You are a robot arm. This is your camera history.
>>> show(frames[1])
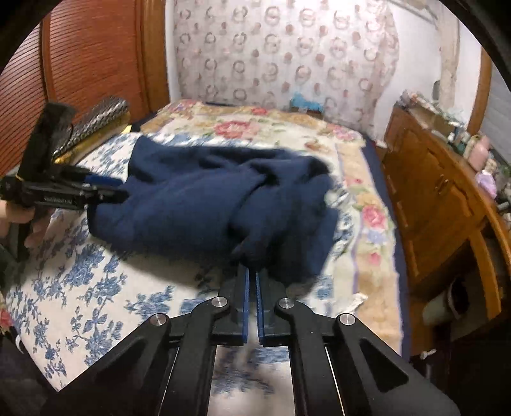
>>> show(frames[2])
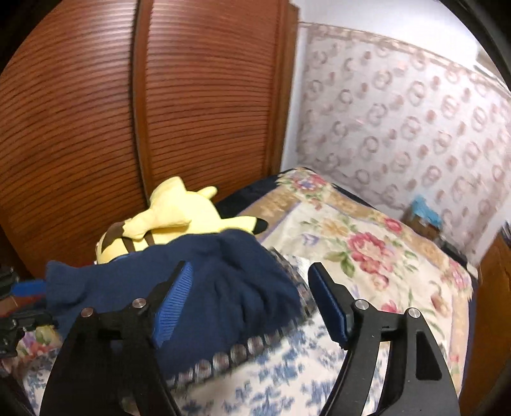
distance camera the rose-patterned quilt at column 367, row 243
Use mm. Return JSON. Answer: {"answer_mm": 829}
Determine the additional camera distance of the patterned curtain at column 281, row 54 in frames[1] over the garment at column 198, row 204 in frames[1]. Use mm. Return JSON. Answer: {"answer_mm": 1337}
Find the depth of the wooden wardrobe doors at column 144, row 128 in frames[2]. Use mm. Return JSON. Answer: {"answer_mm": 590}
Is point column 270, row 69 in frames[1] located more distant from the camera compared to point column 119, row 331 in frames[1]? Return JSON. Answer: {"answer": true}
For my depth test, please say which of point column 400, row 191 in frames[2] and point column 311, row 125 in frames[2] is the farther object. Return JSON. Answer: {"answer": "point column 311, row 125 in frames[2]"}
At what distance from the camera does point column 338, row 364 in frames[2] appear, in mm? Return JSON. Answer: {"answer_mm": 203}
